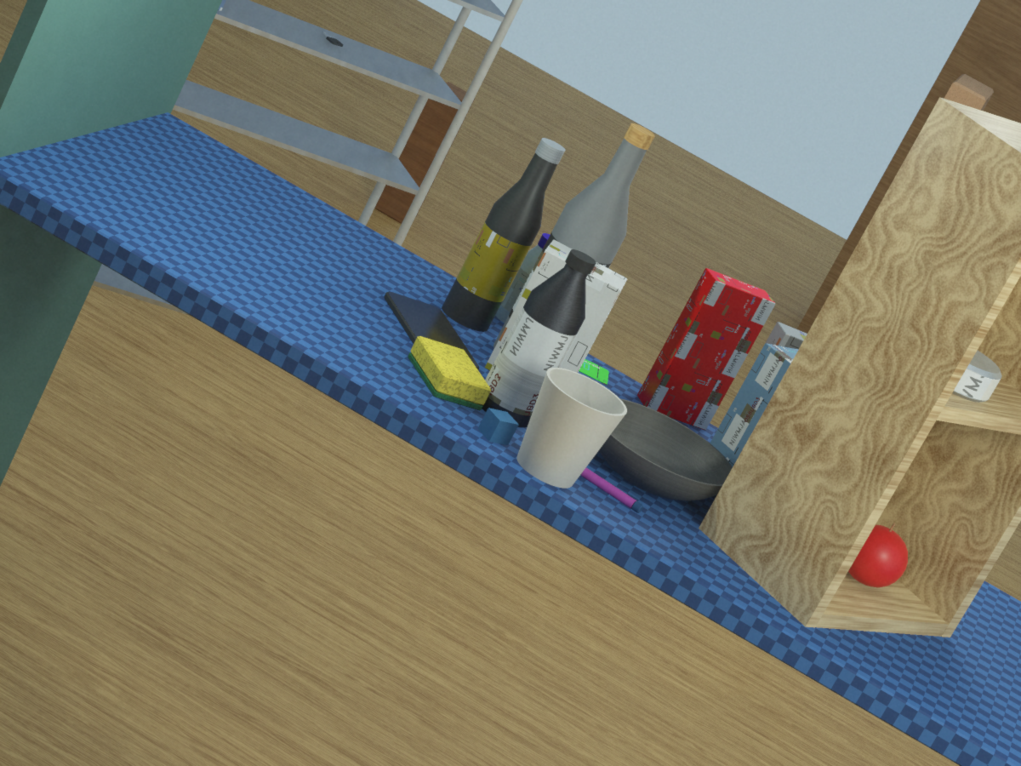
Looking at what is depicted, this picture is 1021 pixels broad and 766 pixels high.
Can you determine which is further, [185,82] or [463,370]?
[185,82]

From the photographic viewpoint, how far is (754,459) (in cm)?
268.5

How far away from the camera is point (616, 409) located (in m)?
2.658

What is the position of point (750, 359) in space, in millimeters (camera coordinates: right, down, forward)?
(535, -52, 5766)

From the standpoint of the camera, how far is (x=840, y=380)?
8.586ft

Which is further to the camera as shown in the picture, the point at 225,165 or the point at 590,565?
the point at 590,565

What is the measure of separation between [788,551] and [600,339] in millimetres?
2746

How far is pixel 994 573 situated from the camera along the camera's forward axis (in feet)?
17.047

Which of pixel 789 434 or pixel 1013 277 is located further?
pixel 789 434

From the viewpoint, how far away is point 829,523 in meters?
2.607

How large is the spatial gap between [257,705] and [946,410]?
110.2cm

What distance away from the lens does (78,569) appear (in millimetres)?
3365

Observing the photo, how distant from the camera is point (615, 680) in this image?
151.58 inches

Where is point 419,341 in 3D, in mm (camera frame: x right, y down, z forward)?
(-98, -44, 2767)

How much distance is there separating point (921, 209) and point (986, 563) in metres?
0.419

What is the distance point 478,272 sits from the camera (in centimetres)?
295.0

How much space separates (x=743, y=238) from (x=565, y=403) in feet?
13.896
